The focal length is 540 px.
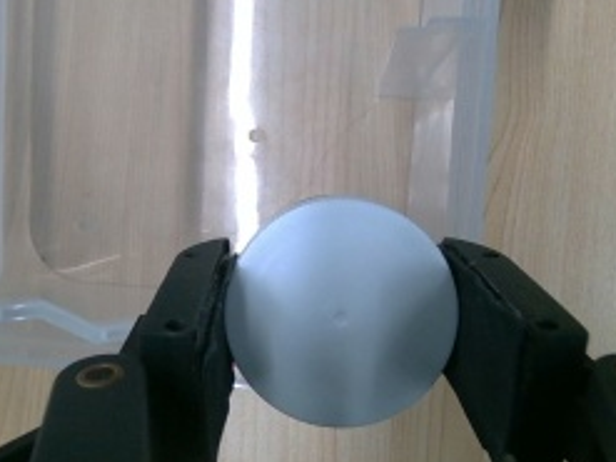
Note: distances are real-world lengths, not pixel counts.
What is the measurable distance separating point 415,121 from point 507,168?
4.4 centimetres

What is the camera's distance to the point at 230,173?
0.801 feet

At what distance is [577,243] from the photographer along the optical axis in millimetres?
238

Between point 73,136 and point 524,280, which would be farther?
point 73,136

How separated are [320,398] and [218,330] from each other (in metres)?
0.022

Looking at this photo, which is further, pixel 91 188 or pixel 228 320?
pixel 91 188

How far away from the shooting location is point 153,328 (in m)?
0.074

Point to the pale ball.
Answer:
[342, 310]

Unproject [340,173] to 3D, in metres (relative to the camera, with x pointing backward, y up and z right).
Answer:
(-0.242, 0.025, 0.014)

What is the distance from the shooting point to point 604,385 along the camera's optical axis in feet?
0.221

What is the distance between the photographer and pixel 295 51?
0.786 feet

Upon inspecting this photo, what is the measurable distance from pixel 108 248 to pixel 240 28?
0.116 meters

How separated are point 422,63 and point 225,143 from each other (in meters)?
0.092

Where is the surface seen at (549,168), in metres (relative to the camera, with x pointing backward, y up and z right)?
(-0.237, 0.026, 0.103)

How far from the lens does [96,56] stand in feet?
0.802

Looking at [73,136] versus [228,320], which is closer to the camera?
[228,320]

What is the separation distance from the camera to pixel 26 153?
9.79 inches

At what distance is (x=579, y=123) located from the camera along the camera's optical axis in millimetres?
236

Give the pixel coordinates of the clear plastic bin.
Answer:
(1, 141)
